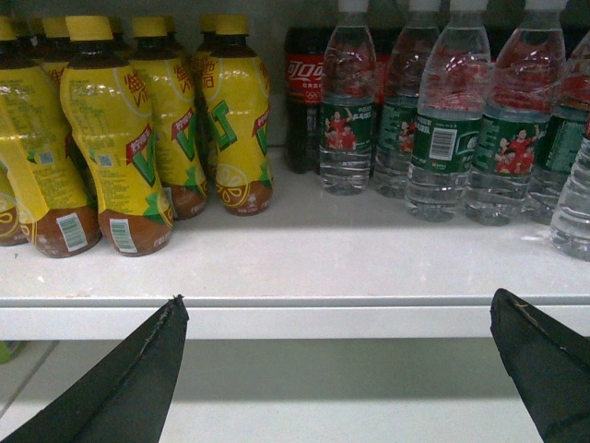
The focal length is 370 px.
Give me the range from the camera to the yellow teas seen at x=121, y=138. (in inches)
Somewhere near 11.6 inches.
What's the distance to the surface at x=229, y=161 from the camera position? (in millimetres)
I'd estimate 389 millimetres.
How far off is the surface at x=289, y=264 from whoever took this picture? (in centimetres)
Its depth is about 34.7 centimetres.
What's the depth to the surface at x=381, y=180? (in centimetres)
46.4 centimetres, roughly.
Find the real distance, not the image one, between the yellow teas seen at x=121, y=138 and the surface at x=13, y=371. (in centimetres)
They're about 44.9 centimetres apart.
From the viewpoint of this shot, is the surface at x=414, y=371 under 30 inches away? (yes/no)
yes
